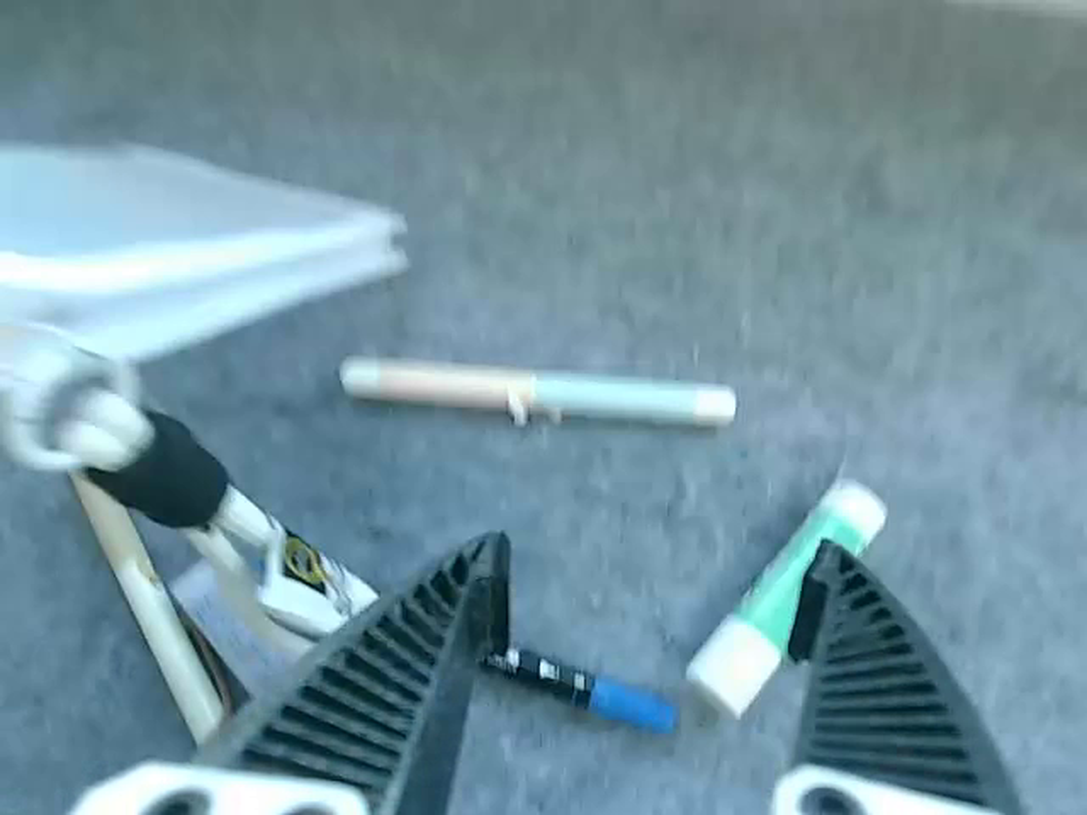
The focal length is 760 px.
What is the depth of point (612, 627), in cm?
24.4
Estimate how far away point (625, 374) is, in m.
0.288
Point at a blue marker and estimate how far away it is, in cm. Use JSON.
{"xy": [613, 700], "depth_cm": 22.7}
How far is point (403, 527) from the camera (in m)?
0.260
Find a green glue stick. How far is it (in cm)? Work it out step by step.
Position in the image: (741, 654)
Edges: (708, 699), (865, 490)
Size in the image = √((865 - 708)² + (699 - 490)²) = 261 px
Physical size ≈ 8.3 cm
Depth = focal length · physical size / size in the image = 760 · 8.3 / 261 = 24.2 cm
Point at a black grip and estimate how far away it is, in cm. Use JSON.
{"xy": [175, 483], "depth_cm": 15.4}
